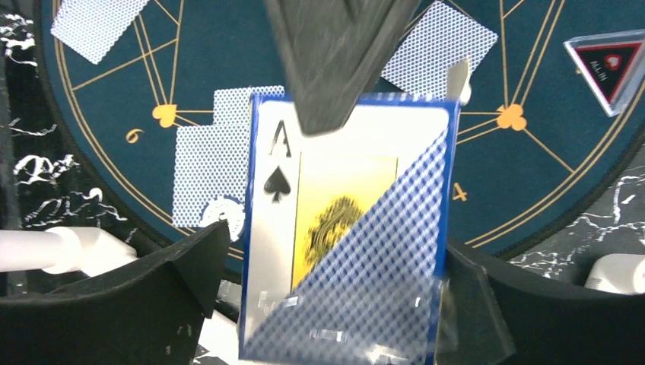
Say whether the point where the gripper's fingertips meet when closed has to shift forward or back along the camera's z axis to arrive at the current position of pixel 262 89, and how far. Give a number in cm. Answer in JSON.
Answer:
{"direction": "forward", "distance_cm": 14.0}

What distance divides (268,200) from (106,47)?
1.008 feet

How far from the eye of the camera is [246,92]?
0.950ft

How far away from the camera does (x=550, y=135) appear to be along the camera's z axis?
26.3 cm

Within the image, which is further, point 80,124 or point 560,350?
point 80,124

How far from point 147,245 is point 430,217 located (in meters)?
0.26

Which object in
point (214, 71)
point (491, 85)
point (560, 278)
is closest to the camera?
point (560, 278)

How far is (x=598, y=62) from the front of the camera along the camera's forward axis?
26.9cm

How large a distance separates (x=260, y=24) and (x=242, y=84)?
6.0cm

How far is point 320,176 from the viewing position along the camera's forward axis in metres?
0.10

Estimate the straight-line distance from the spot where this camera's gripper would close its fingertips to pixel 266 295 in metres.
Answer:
0.05

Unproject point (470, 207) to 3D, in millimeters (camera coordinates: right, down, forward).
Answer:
(117, 17, 260)

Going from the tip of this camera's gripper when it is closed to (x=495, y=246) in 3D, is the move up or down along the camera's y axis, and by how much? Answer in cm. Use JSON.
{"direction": "down", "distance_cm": 2.8}

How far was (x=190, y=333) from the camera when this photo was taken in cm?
10.7

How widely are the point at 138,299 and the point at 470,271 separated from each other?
0.09 meters

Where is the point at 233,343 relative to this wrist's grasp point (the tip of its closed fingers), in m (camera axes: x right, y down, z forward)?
(-0.064, 0.097, 0.091)

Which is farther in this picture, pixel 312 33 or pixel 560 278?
pixel 560 278

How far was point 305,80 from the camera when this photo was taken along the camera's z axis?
10.0cm

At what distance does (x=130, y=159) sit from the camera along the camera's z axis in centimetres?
28.9

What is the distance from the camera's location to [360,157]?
102 mm

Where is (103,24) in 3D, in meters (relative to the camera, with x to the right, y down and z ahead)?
(-0.210, -0.155, 0.313)

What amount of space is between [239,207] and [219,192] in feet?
0.07

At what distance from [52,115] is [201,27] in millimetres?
164

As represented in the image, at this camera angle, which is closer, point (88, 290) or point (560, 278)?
point (88, 290)

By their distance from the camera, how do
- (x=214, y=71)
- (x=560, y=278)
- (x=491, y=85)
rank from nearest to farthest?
(x=560, y=278)
(x=491, y=85)
(x=214, y=71)

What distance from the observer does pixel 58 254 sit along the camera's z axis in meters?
0.23

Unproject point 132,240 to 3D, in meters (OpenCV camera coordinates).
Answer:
(-0.164, 0.047, 0.282)
